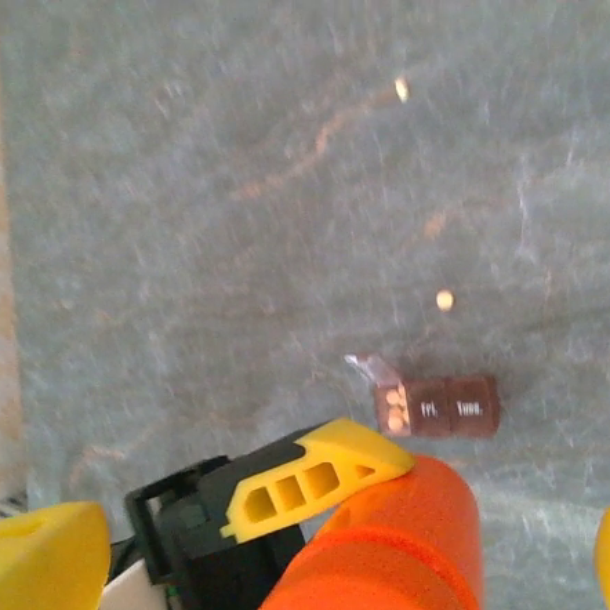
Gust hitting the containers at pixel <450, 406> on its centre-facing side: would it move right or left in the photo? Right
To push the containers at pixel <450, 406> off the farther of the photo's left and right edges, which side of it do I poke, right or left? Right
